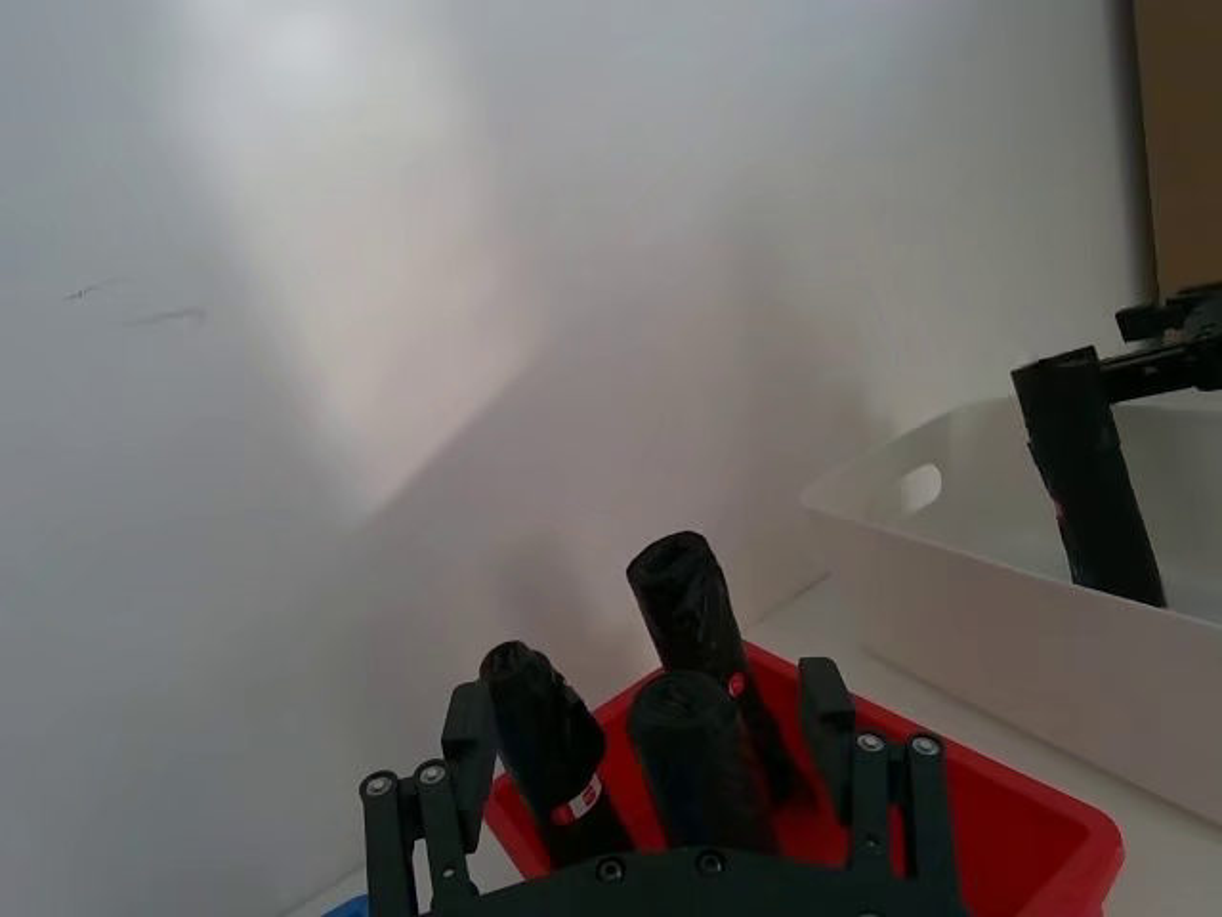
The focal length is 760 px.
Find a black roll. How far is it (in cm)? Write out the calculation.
Location: (684, 725)
Edges: (647, 787), (754, 750)
Span in pixels = sqrt((754 - 647)^2 + (787 - 750)^2) = 113 px
Actual span: about 3.8 cm
Depth = focal length * actual span / span in pixels = 760 * 3.8 / 113 = 25.6 cm
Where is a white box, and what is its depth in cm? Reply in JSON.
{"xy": [961, 593], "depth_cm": 40.4}
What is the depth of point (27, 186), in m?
0.366
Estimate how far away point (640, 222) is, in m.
0.521
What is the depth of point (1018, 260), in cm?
70.1
